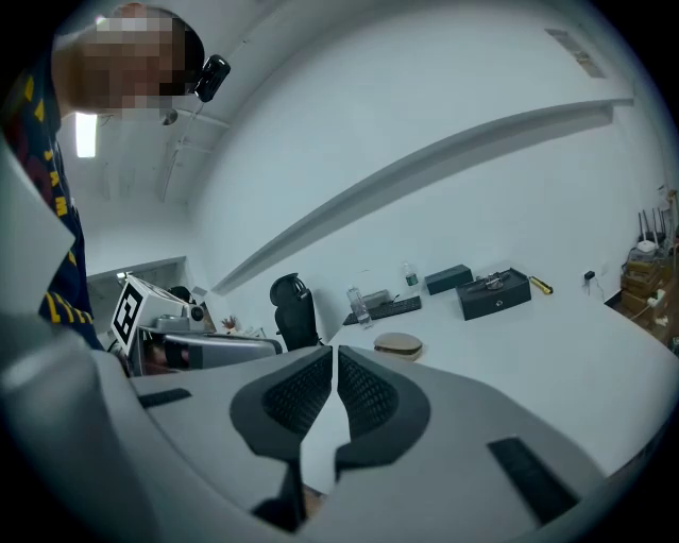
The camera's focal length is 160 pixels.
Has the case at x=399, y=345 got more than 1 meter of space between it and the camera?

no

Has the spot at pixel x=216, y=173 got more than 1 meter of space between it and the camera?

yes

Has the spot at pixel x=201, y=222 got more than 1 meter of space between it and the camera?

yes

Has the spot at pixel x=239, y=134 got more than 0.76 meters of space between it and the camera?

yes

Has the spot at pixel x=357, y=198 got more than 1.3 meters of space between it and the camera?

no

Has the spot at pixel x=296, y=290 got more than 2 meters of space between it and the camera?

no

